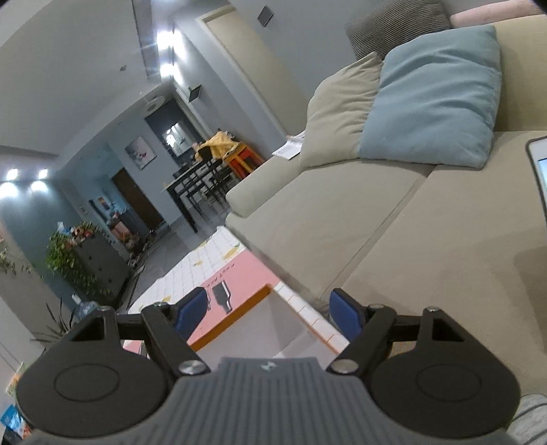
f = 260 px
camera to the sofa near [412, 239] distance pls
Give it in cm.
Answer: roughly 39.6 cm
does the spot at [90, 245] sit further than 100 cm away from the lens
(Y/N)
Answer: Y
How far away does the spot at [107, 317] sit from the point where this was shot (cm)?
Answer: roughly 7.2 cm
